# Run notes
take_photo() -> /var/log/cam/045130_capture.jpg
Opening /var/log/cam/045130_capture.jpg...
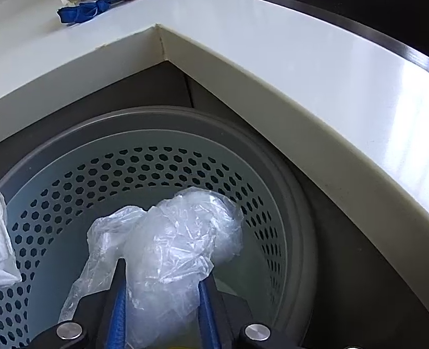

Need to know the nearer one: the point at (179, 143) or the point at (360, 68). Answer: The point at (360, 68) is closest.
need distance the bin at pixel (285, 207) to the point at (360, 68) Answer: Roughly 9.1 centimetres.
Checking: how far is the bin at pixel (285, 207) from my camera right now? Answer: 18.3 centimetres from the camera.
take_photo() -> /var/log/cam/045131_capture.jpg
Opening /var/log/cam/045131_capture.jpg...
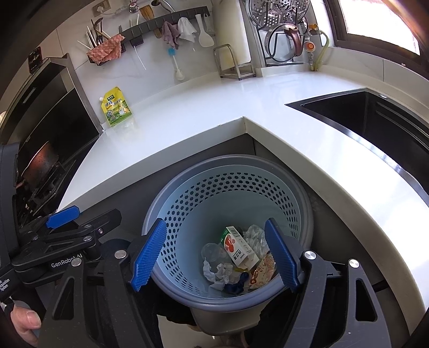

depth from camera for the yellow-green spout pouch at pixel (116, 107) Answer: Somewhere near 63.8 centimetres.
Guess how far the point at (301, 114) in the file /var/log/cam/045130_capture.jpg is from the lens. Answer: About 14.0 centimetres from the camera.
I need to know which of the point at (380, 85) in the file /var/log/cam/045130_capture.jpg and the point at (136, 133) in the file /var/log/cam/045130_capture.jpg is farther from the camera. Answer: The point at (136, 133) in the file /var/log/cam/045130_capture.jpg, it's more distant.
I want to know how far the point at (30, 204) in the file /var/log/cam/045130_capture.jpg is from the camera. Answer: Close to 26.5 centimetres.
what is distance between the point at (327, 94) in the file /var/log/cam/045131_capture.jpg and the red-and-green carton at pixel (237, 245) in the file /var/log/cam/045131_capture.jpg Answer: About 44.1 centimetres apart.
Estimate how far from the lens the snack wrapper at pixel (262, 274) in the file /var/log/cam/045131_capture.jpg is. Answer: Estimated at 33.1 centimetres.
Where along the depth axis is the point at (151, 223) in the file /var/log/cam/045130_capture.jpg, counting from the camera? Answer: 12.4 centimetres.
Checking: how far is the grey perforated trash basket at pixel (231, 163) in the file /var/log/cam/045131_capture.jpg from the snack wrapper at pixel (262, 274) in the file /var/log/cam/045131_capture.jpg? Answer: Roughly 26.4 centimetres.
